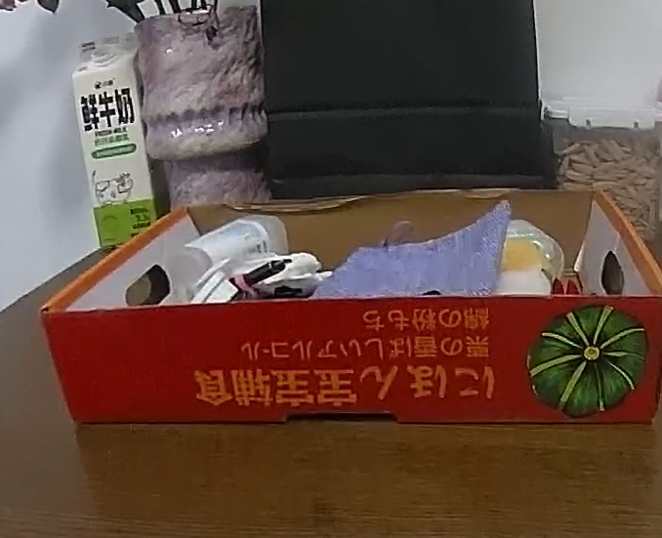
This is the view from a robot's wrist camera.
Can you tell how far point (55, 58) is from the camera?
A: 54.6 centimeters B: 34.8 centimeters C: 22.2 centimeters D: 85.6 centimeters

D

What distance separates point (489, 12) from point (55, 58)?
A: 113.8 centimeters B: 236.2 centimeters C: 490.1 centimeters D: 54.9 centimeters

D

Distance of point (489, 12) from the lens?
A: 87.4 centimeters B: 59.7 centimeters C: 187.6 centimeters D: 128.1 centimeters

B

